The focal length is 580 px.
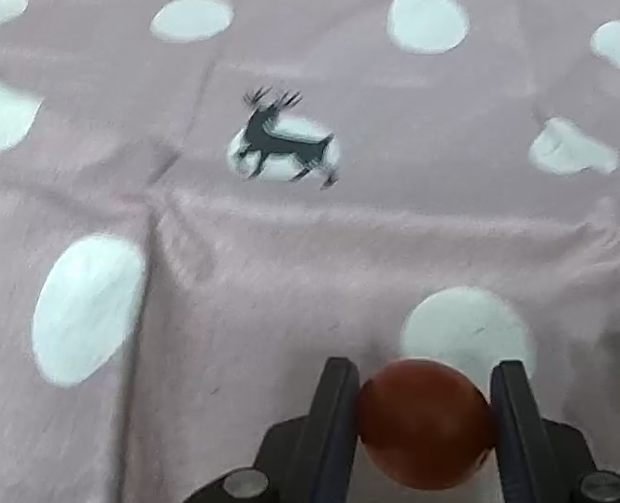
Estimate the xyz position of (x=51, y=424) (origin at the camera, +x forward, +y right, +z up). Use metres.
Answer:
(0.215, -0.110, -0.071)

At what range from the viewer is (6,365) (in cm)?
23.8

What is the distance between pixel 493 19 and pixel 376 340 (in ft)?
1.063

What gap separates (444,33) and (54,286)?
35.6 cm

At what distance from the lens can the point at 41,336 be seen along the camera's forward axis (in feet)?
0.807

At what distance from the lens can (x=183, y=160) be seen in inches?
13.11

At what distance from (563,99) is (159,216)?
32.9cm

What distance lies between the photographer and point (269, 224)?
28.0 cm

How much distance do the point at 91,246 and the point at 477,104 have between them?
0.290 metres

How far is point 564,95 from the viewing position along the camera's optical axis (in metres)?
0.419

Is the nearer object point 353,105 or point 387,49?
point 353,105

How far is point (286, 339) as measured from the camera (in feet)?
0.887

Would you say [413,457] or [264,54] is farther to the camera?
[264,54]

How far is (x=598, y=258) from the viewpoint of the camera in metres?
0.292

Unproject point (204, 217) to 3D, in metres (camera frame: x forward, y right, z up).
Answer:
(0.277, -0.052, 0.016)

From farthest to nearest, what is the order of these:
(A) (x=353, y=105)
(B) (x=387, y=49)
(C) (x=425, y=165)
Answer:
(B) (x=387, y=49) > (A) (x=353, y=105) > (C) (x=425, y=165)

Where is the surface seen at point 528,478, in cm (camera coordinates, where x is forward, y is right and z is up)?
(7.9, 3.2, -3.6)

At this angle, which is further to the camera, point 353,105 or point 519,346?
point 353,105

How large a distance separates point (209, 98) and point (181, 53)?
6.7 cm

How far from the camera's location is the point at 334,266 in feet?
0.949

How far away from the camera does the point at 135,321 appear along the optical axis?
23.6 centimetres

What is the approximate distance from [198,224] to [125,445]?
0.115m

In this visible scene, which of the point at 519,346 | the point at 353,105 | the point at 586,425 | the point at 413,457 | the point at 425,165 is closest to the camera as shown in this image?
the point at 413,457
